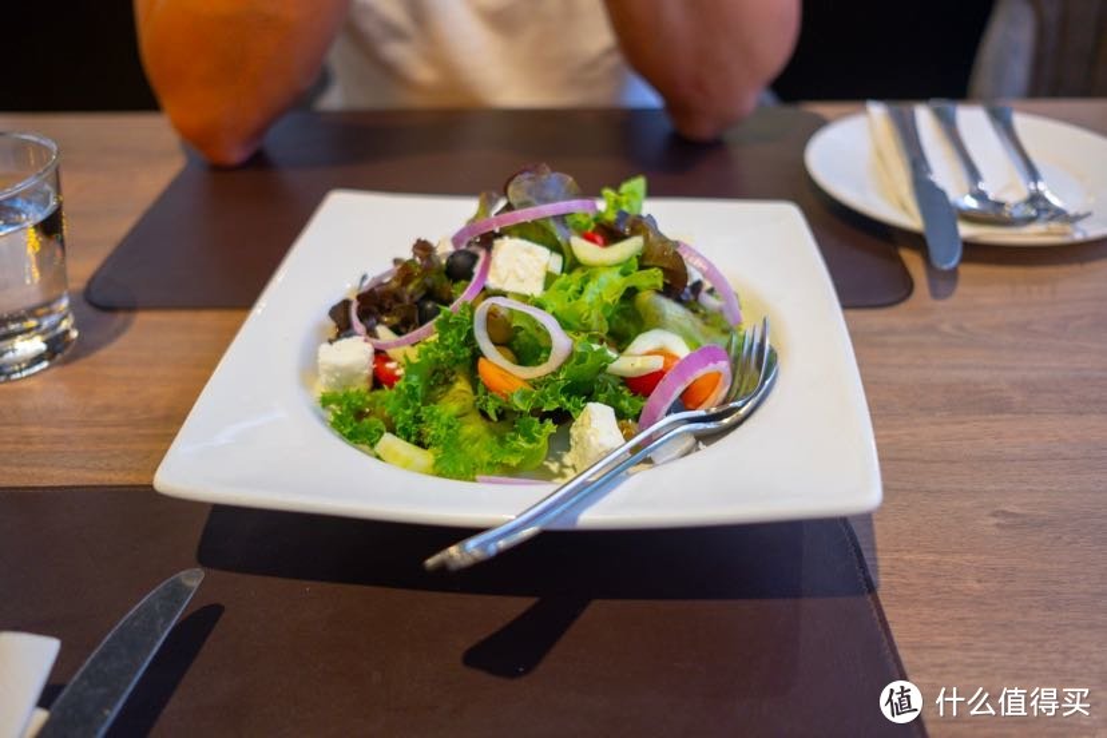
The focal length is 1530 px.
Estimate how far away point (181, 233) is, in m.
0.855
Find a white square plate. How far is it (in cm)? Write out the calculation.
Position in the image: (705, 485)
Edge pixels: (197, 400), (860, 384)
Span in the image = √((860 − 197)² + (400 − 384)²) = 663 px
Actual span ≈ 27.1 cm
Distance = focal length × actual span / span in the image = 1530 × 27.1 / 663 = 62.5 cm
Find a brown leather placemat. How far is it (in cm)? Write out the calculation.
Position in the image: (467, 161)
Edge pixels: (139, 221), (881, 227)
Span in the image = √((881 − 139)² + (227 − 221)²) = 742 px
Actual span ≈ 44.8 cm
Distance = focal length × actual span / span in the image = 1530 × 44.8 / 742 = 92.4 cm
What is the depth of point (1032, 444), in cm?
67.2
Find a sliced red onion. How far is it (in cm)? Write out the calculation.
Position in the image: (520, 218)
Edge pixels: (453, 235), (594, 201)
Span in the image = √((594 − 453)² + (235 − 201)²) = 145 px
Actual span ≈ 6.7 cm
Distance = focal length × actual span / span in the image = 1530 × 6.7 / 145 = 70.7 cm
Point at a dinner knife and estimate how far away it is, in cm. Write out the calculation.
Position in the image: (928, 194)
Edge pixels: (899, 106), (952, 268)
Span in the image = √((952 − 899)² + (268 − 106)²) = 170 px
Actual span ≈ 9.3 cm
Distance = focal length × actual span / span in the image = 1530 × 9.3 / 170 = 83.7 cm
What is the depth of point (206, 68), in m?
0.918
